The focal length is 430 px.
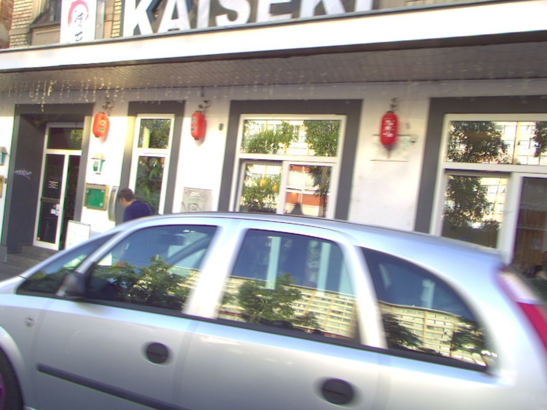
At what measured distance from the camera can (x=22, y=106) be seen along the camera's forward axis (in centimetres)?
903

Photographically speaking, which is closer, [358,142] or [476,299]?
[476,299]

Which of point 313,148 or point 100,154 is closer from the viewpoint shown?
point 100,154

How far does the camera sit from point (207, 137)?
23.9 ft

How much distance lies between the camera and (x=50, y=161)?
10.4 metres

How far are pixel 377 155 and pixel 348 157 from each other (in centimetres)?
38

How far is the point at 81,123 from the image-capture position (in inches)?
362

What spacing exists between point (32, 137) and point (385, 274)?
9.75 m

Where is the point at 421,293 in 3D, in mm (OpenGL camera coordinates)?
(649, -377, -1918)

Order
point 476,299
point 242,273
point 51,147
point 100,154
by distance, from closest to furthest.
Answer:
point 476,299
point 242,273
point 100,154
point 51,147

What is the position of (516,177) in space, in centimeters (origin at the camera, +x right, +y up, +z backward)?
(299, 31, -556)

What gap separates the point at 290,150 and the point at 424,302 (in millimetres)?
7796

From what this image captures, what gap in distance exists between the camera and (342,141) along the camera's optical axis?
6388 mm

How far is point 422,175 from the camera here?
5908 mm

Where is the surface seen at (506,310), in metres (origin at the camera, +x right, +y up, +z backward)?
(0.91, -0.40, -1.73)

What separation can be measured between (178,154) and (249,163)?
4.21 ft

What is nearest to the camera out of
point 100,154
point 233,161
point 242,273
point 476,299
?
point 476,299

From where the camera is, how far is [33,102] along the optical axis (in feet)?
29.0

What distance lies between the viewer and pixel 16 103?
922cm

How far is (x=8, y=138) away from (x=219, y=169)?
551 centimetres

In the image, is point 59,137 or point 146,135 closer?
point 146,135

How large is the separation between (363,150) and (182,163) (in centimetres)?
309

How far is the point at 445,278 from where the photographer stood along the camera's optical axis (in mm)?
1840
